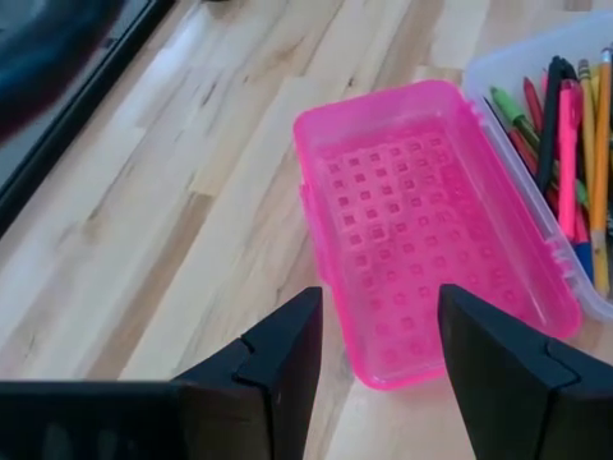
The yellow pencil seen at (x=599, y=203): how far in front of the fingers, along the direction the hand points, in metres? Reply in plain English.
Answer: The forward distance from the fingertips along the approach axis to the yellow pencil seen at (x=599, y=203) is 0.159 metres.
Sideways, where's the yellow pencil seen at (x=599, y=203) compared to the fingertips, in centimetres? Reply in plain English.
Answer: I need to move sideways to line up with the yellow pencil seen at (x=599, y=203), and the move is 15.2 centimetres right.
